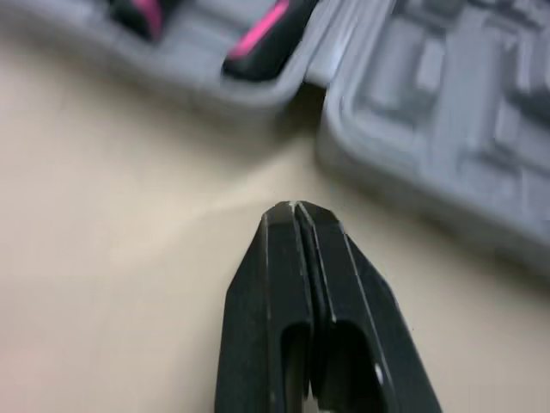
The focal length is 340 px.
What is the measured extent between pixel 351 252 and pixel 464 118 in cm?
8.2

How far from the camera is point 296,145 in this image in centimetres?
11.4

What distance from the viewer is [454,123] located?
0.381ft

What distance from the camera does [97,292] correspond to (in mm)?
93

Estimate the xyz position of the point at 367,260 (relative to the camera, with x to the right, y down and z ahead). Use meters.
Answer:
(0.018, 0.011, 0.067)

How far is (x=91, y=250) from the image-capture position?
0.097 m

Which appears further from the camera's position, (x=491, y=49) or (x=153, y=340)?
(x=491, y=49)

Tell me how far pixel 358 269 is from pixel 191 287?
0.052 meters

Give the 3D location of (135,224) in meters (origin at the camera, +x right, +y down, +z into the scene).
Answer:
(-0.042, 0.006, 0.102)

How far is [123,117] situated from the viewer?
0.368ft

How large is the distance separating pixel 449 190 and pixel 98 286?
0.104 m

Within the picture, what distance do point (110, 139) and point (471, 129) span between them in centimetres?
12.3

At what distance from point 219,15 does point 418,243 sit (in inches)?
4.19

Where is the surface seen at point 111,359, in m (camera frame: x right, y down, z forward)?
(-0.043, 0.040, 0.087)

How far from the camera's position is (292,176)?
110mm

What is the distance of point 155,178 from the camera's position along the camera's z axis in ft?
0.351

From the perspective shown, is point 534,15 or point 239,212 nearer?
point 239,212

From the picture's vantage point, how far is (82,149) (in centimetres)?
10.8

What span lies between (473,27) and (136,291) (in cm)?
16.4

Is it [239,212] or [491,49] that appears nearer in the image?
[239,212]

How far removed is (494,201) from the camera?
9.9cm
